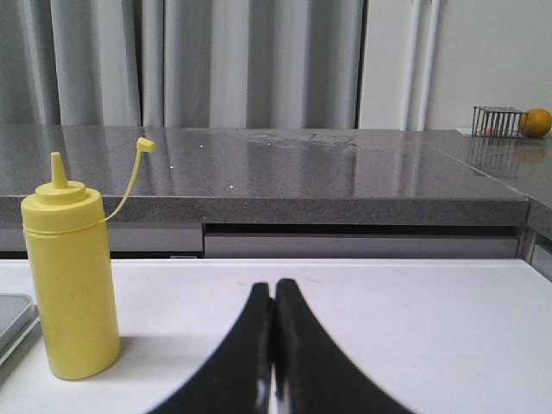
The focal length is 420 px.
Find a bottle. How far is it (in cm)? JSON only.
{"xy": [64, 216], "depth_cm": 31.9}
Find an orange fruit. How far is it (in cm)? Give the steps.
Pixel: (536, 122)
Opposite edges: (535, 109), (535, 136)
Apparent size = 136 - 109 = 27 px
True size ≈ 6.7 cm
Distance = focal length · true size / apparent size = 420 · 6.7 / 27 = 104.2 cm
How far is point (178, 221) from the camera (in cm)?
59.4
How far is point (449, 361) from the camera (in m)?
0.409
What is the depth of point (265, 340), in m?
0.083
